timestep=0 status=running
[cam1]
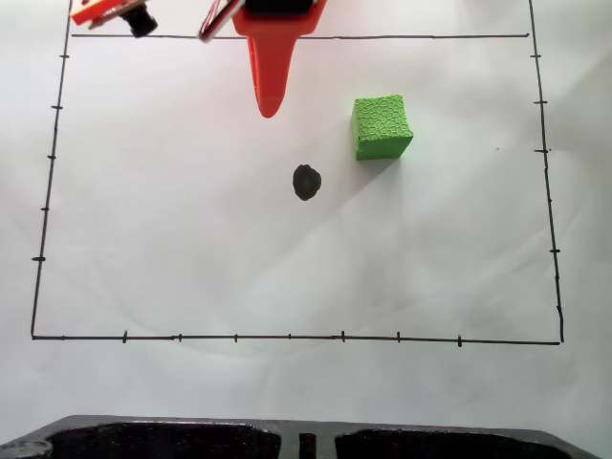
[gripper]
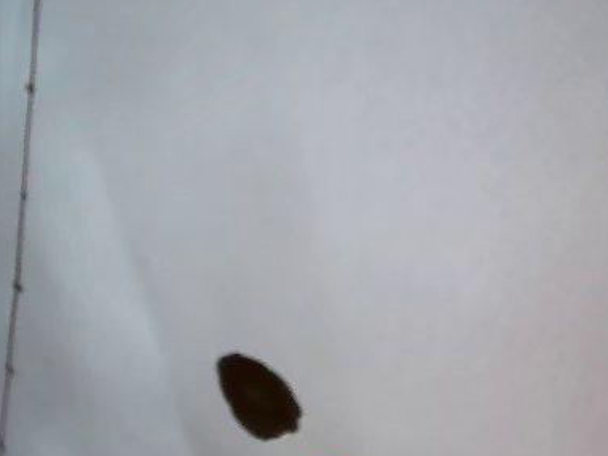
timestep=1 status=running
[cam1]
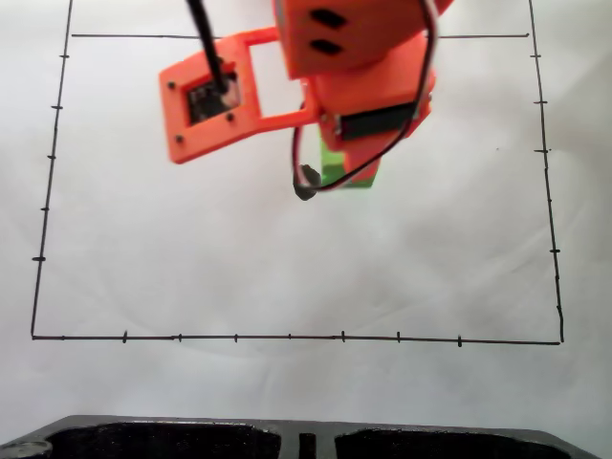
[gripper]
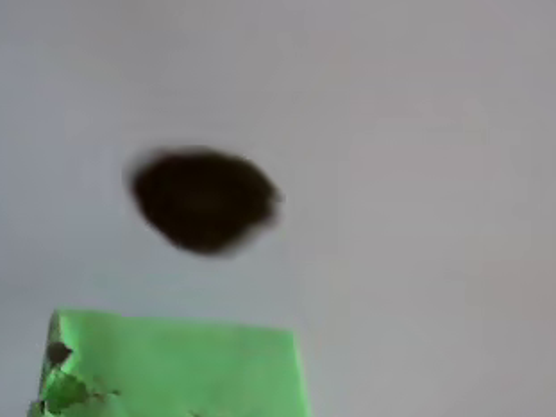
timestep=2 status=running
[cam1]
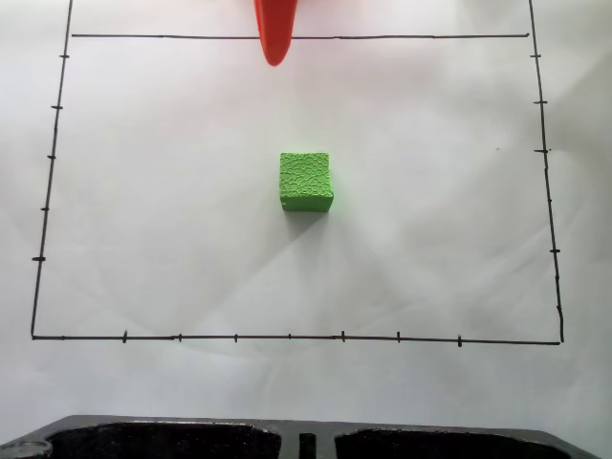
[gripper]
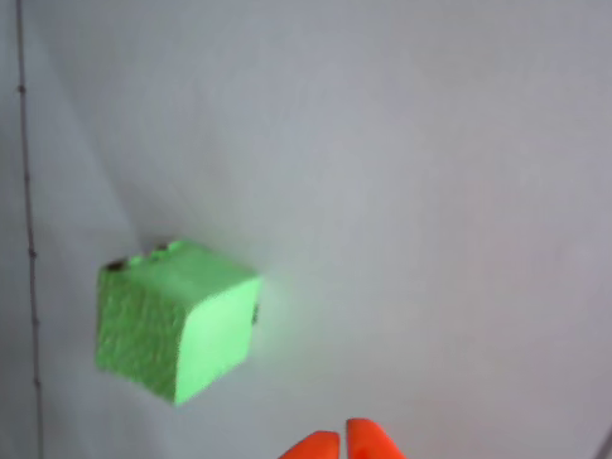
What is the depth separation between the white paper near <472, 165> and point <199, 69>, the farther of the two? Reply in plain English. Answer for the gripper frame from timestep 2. It's 3.7 centimetres deeper.
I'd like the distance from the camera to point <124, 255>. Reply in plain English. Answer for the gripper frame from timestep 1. 11.0 centimetres, roughly.
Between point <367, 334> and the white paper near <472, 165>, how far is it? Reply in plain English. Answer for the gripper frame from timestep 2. About 5.1 centimetres apart.
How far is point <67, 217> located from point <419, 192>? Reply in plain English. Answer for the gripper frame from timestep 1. The distance is about 6.0 centimetres.
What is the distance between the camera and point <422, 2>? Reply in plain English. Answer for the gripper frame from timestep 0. Roughly 8.5 centimetres.
